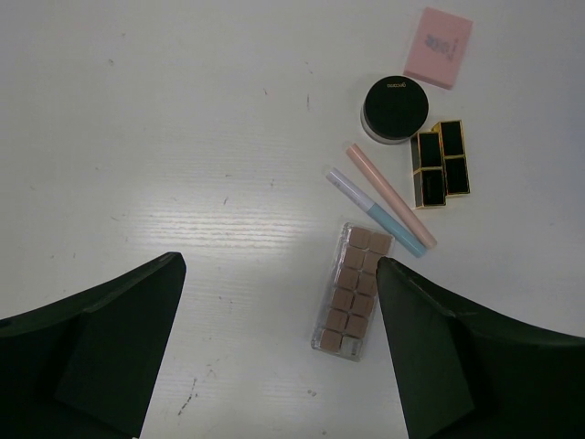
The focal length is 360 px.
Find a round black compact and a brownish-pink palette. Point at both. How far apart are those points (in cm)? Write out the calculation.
Round black compact: pixel (395, 110), depth ≈ 34.6 cm
Brownish-pink palette: pixel (350, 301), depth ≈ 34.9 cm
Gap across the image ≈ 19.0 cm
Depth gap = 34.9 - 34.6 = 0.3 cm
Distance = √(gap across the image² + depth gap²) = √(19.0² + 0.3²) = 19.0 cm
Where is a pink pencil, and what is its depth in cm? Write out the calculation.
Pixel: (356, 155)
Edge pixels: (349, 147), (433, 246)
Apparent size = √((433 - 349)² + (246 - 147)²) = 130 px
Actual size ≈ 13.0 cm
Depth = focal length × actual size / apparent size = 360 × 13.0 / 130 = 36.0 cm
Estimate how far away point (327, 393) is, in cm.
35.5
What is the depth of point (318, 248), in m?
0.364
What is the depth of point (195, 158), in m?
0.372
